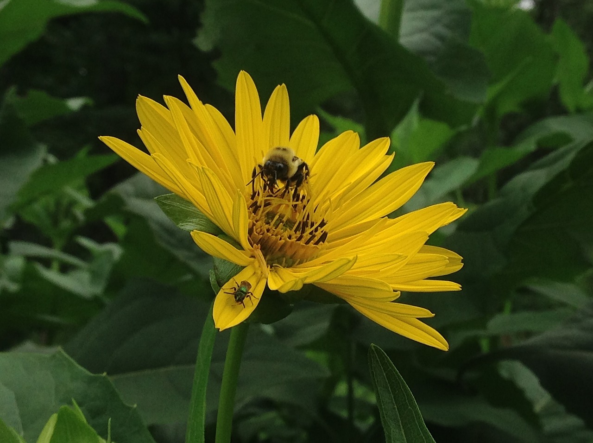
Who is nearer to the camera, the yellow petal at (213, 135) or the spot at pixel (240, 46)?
The yellow petal at (213, 135).
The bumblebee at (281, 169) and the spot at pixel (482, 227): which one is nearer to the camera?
The bumblebee at (281, 169).
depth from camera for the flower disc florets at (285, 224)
Around 196 millimetres.
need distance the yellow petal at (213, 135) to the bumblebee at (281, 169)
Around 20 millimetres.
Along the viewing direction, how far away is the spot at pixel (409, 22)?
Around 267 millimetres.
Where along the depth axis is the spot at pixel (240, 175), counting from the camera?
Around 192 millimetres.
